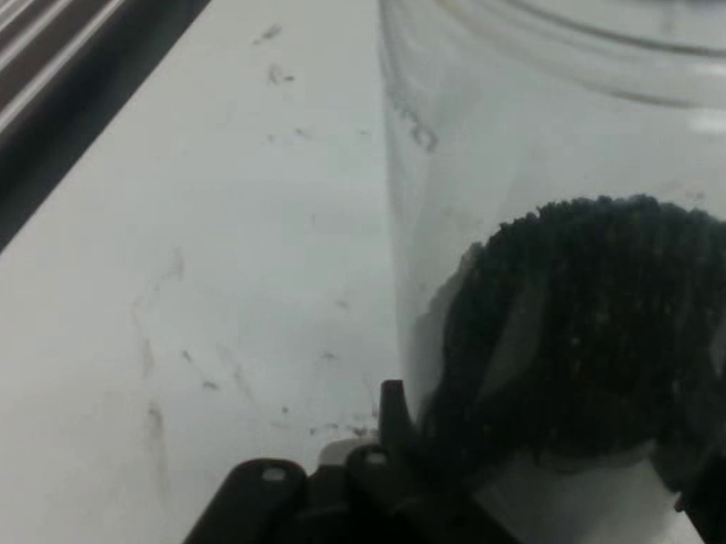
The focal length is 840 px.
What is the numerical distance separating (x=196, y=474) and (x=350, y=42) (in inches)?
9.45

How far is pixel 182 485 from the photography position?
0.833 feet

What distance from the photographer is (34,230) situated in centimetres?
33.4

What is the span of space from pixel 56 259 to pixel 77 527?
0.114 m

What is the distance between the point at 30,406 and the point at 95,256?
2.63 inches

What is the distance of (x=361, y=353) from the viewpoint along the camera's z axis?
28.4 centimetres

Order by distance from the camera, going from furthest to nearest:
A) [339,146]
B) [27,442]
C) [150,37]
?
[150,37] > [339,146] > [27,442]

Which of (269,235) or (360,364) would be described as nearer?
(360,364)

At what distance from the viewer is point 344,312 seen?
297mm

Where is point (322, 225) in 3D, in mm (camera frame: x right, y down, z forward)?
(-16, -18, 328)

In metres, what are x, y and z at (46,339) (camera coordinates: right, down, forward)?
(-0.108, 0.023, 0.296)

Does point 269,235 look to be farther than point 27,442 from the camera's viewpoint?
Yes

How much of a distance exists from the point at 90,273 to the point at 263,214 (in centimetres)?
6.7

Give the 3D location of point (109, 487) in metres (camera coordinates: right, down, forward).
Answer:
(-0.075, 0.064, 0.255)

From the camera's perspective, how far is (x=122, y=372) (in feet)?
0.932

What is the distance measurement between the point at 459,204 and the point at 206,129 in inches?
4.79

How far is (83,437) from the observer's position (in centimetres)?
26.8

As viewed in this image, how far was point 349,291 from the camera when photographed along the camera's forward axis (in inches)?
11.95

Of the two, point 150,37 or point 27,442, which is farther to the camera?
point 150,37

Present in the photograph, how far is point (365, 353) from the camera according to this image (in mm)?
284

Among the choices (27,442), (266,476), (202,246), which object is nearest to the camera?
(266,476)

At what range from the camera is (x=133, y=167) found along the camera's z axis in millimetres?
358
